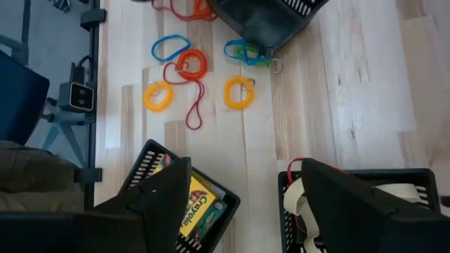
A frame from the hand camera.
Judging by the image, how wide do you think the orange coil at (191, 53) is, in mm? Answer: 53 millimeters
